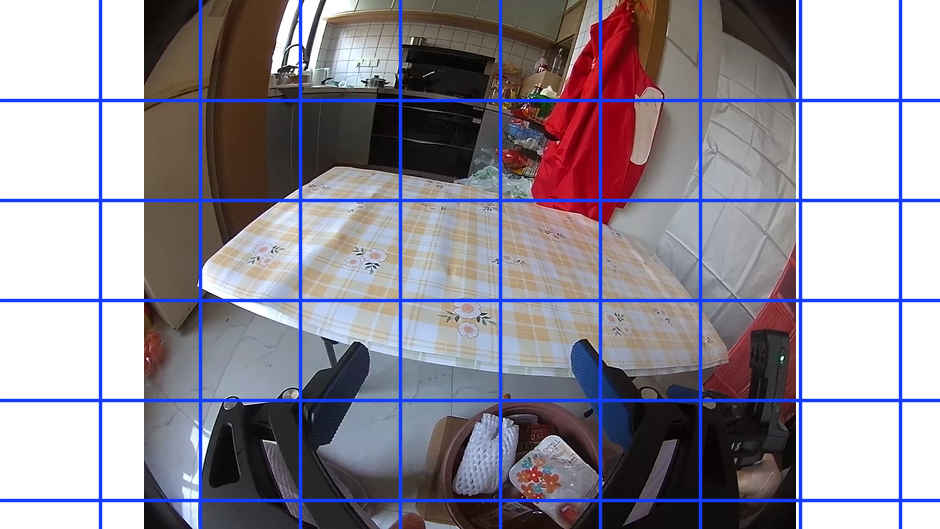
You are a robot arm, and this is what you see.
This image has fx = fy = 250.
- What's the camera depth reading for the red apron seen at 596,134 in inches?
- roughly 24.2 inches
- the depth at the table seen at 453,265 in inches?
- roughly 16.3 inches
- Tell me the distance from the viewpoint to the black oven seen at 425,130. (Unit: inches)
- roughly 71.9 inches
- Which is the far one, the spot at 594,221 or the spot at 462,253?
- the spot at 594,221
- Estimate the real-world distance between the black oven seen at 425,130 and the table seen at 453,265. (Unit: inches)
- roughly 72.8 inches
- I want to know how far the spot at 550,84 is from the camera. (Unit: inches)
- roughly 53.3 inches
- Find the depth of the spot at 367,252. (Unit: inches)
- roughly 15.3 inches
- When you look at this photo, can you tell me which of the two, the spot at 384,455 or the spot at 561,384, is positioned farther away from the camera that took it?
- the spot at 561,384
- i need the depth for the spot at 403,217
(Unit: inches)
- roughly 20.0 inches
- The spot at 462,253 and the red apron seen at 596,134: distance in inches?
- roughly 22.9 inches
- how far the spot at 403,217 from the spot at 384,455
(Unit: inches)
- roughly 24.4 inches
